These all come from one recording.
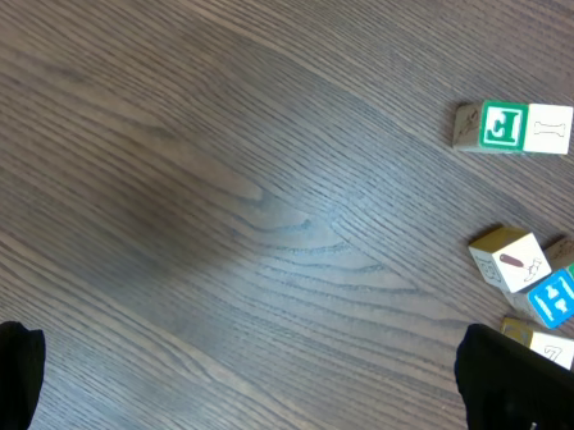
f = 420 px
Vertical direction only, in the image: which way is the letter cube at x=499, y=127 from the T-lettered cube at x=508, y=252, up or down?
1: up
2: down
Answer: 1
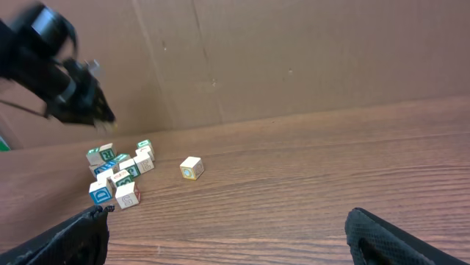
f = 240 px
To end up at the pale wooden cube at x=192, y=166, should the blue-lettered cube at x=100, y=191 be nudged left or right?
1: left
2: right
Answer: 2
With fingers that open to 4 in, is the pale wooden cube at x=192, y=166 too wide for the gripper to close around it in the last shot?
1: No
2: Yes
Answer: 1
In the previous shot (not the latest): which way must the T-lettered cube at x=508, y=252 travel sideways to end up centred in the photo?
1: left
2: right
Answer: 1
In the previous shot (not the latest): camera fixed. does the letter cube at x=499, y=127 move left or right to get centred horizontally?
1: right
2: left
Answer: 2
